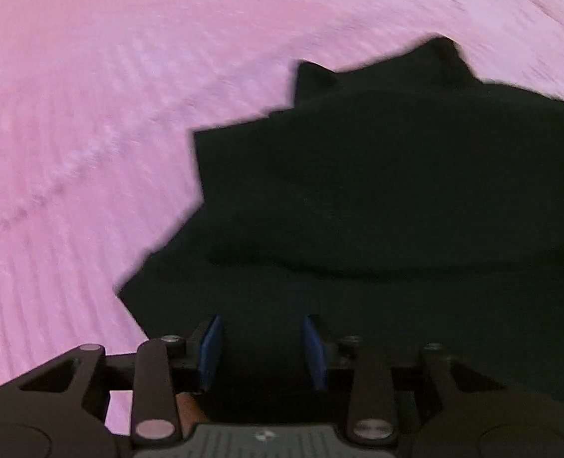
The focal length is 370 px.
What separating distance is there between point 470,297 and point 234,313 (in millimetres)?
126

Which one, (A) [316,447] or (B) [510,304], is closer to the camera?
(A) [316,447]

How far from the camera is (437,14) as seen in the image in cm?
38.6

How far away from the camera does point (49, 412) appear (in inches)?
2.35

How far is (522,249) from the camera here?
20.2 cm

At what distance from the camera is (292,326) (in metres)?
0.167

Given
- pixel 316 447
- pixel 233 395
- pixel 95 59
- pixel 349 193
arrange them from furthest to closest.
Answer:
pixel 95 59 > pixel 349 193 > pixel 233 395 > pixel 316 447

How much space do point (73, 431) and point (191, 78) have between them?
0.277 meters

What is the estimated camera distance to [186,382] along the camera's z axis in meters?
0.099

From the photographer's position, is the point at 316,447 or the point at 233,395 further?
the point at 233,395

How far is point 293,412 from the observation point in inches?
5.91

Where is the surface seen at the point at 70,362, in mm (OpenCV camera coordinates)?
(-58, 36, 86)

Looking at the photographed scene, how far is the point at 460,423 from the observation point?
0.061 meters

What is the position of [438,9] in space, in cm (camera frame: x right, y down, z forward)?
(20.3, -28.7, 39.5)

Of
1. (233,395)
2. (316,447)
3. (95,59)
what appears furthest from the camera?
(95,59)

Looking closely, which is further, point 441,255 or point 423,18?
point 423,18

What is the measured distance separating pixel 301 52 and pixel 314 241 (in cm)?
19.6

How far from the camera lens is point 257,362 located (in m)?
0.158

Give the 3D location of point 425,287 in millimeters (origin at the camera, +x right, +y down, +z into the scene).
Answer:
(77, 30, 188)

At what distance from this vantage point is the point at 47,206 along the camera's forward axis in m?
0.211

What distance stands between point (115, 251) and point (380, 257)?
0.482 ft

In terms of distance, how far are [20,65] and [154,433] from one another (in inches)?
16.36

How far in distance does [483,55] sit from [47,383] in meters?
0.455
